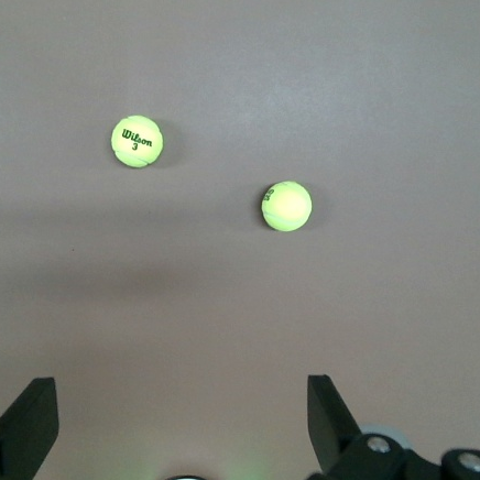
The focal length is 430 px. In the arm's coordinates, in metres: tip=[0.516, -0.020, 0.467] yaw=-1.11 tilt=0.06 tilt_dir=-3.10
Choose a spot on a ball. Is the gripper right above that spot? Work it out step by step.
Ball: pixel (135, 141)
Spot straight below the gripper: (208, 213)
Gap right in the image ≈ -0.092 m
Gap up in the image ≈ 0.103 m
Image right, in the arm's axes = (cos(yaw), sin(yaw)) = (cos(-1.11), sin(-1.11)) = (0.445, -0.896)
Image up, in the arm's axes = (-sin(yaw), cos(yaw)) = (0.896, 0.445)
Move = gap right * image right + gap up * image up = -0.092 * (0.445, -0.896) + 0.103 * (0.896, 0.445) = (0.051, 0.128) m
Goal = tip + move = (0.516, -0.020) + (0.051, 0.128) = (0.567, 0.108) m
Distance to move = sqrt(0.051^2 + 0.128^2) = 0.138 m
Lined up (within 0.02 m)? 0.138 >= 0.02, so no
